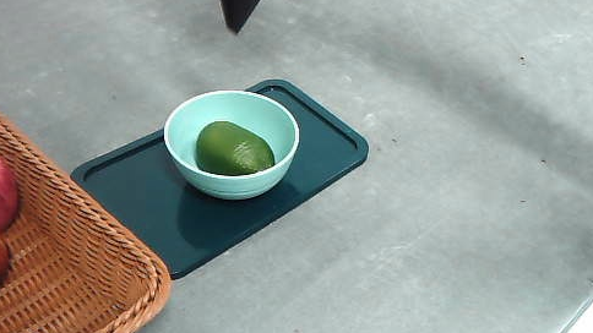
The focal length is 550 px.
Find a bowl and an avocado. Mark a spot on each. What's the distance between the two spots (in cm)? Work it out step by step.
Bowl: at (261, 115), depth: about 54.5 cm
Avocado: at (230, 149), depth: about 50.8 cm
Gap in the image plane: about 4.6 cm
Depth gap = 54.5 - 50.8 = 3.7 cm
Straight-line distance = sqrt(gap in the image plane^2 + depth gap^2) = sqrt(4.6^2 + 3.7^2) = 5.9 cm
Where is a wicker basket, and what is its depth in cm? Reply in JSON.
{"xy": [86, 284], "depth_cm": 45.2}
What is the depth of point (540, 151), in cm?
62.6
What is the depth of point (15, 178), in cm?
48.1
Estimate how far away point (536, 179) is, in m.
0.595
